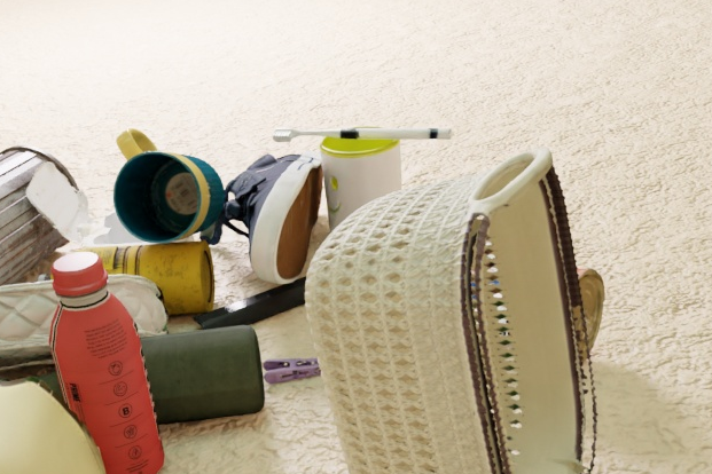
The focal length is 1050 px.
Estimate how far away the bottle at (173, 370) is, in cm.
84.0
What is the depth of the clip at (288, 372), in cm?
88.9
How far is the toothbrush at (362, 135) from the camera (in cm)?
106.1
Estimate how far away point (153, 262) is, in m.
0.973
